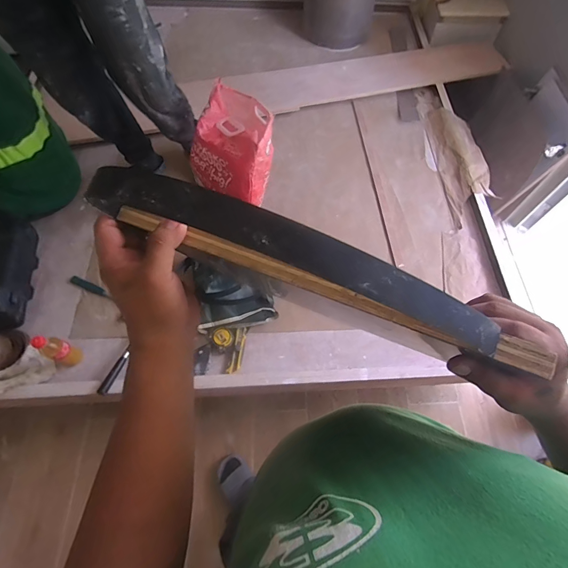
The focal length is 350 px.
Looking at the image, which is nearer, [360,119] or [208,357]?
[208,357]

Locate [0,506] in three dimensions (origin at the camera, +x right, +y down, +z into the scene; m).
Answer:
(-0.916, 0.719, 1.262)

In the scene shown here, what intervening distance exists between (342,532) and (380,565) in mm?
33

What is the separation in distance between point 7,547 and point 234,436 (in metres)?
0.76

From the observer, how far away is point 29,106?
1060mm

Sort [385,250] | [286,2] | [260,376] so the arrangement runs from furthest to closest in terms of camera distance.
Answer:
1. [286,2]
2. [385,250]
3. [260,376]

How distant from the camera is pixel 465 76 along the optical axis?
4.626 ft

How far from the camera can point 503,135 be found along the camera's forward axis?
136.5 cm

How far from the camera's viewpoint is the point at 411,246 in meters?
1.21

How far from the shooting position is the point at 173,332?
314mm

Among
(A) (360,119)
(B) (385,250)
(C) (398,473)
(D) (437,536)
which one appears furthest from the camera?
(A) (360,119)

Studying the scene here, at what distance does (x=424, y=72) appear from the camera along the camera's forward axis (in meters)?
1.47

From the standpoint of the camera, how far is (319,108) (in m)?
1.45

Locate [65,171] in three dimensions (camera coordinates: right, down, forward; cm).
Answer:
(-73.7, -38.8, 122.6)

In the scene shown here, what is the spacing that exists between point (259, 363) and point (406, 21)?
5.923ft

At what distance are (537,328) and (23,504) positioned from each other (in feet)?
5.32

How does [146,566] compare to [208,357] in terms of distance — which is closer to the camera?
[146,566]

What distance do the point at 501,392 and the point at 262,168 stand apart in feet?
2.75

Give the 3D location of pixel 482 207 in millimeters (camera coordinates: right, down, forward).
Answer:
(726, -280, 1203)

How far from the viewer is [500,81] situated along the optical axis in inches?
52.65

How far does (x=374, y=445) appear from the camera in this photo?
331mm

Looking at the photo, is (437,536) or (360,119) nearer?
(437,536)

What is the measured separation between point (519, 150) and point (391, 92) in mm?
599
